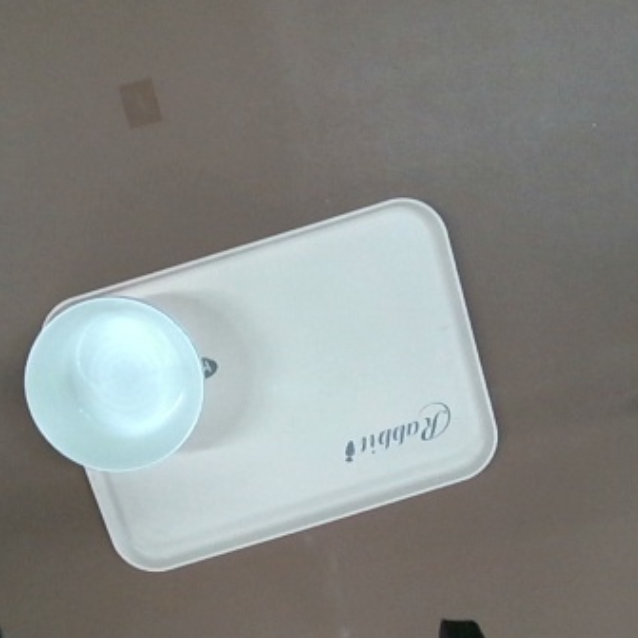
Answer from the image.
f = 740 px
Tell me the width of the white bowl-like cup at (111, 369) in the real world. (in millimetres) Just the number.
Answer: 118
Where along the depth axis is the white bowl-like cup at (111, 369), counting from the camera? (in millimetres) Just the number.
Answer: 528
